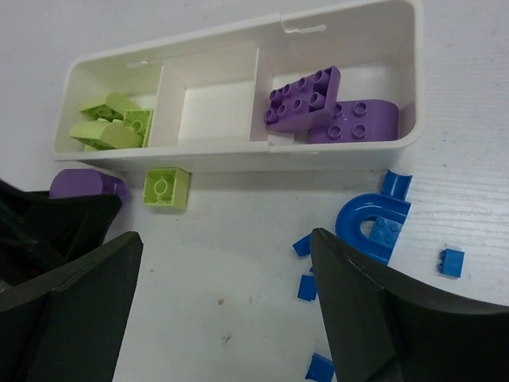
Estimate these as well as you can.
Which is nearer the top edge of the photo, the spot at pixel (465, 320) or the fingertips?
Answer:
the fingertips
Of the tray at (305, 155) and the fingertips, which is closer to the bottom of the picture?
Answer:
the fingertips
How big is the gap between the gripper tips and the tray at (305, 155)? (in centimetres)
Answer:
~9.2 centimetres
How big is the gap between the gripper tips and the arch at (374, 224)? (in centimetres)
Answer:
~11.5 centimetres
